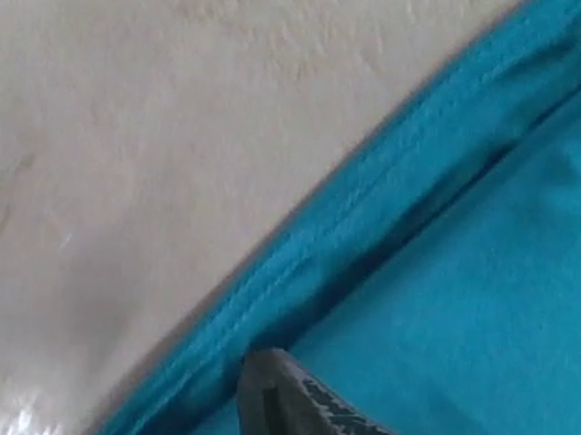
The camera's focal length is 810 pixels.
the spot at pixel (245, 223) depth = 195 mm
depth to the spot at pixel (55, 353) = 189 mm
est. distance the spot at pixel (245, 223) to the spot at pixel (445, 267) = 49 mm
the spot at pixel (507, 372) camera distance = 209 mm
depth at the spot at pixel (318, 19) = 193 mm
